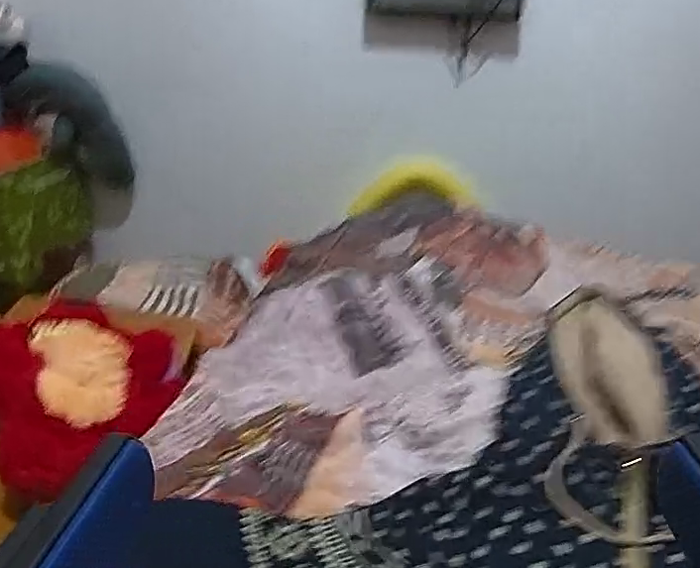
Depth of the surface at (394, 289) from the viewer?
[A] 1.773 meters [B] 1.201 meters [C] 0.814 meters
C
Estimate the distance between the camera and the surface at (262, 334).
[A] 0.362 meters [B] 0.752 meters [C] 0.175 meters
B
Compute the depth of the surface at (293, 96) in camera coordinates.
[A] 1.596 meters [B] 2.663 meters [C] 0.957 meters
A
